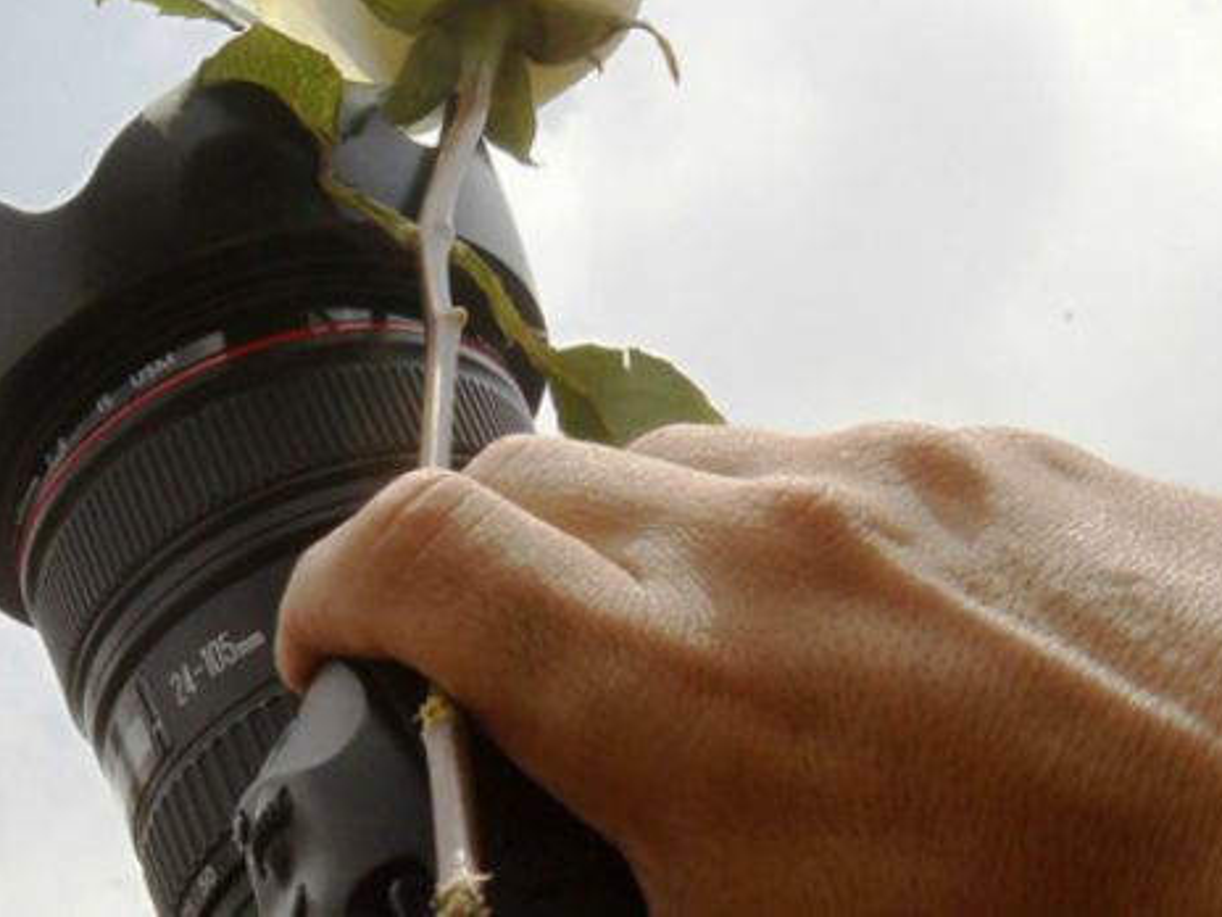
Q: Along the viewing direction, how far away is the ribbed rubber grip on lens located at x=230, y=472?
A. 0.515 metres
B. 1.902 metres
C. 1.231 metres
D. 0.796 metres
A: A
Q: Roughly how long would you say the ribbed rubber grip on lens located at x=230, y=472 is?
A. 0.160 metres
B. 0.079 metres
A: B
